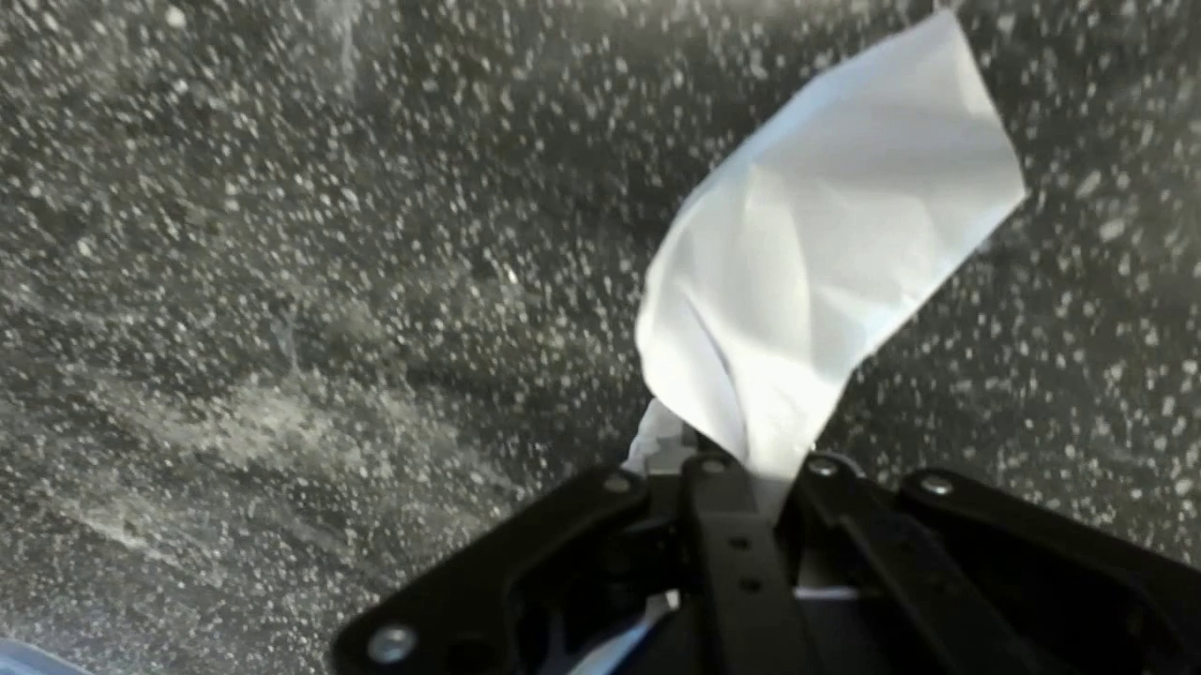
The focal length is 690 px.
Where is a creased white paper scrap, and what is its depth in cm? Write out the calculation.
Pixel: (825, 245)
Edges: (675, 415), (972, 57)
Apparent span = √((972 - 675)² + (415 - 57)²) = 465 px
Actual span ≈ 8.6 cm
Depth = focal length · actual span / apparent span = 690 · 8.6 / 465 = 12.8 cm
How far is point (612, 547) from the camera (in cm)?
11.7
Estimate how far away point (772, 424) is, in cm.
13.5
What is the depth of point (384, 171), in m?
0.17
